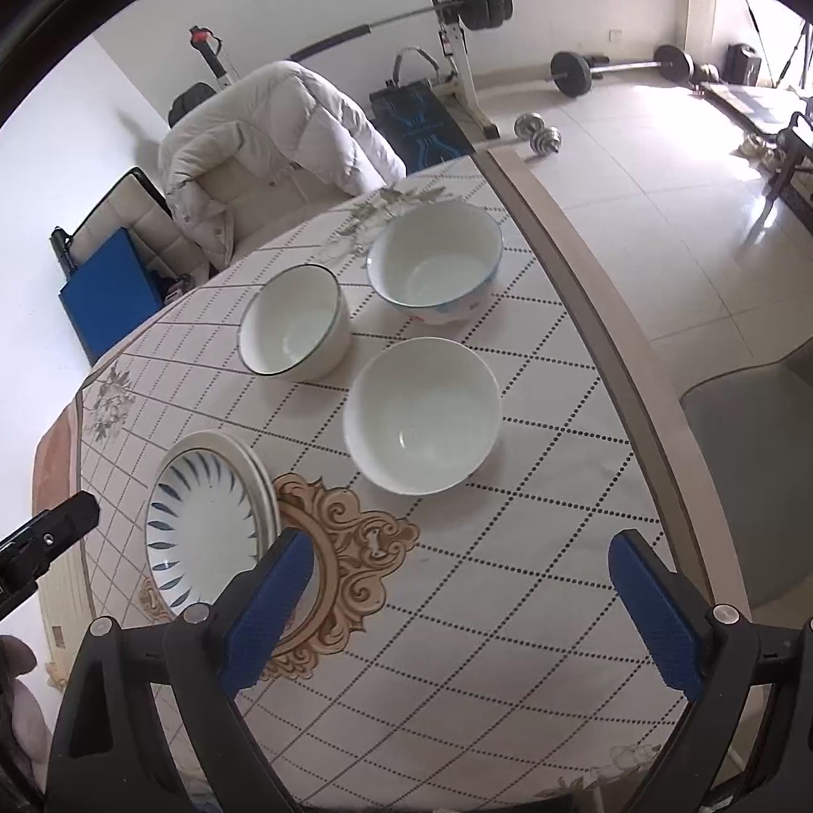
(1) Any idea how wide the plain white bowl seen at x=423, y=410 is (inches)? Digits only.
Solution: 5
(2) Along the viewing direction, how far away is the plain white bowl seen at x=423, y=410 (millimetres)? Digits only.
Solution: 313
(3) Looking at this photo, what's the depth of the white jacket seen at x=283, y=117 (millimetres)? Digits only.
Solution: 574
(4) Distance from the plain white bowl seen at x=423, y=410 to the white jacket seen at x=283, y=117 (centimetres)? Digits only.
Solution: 80
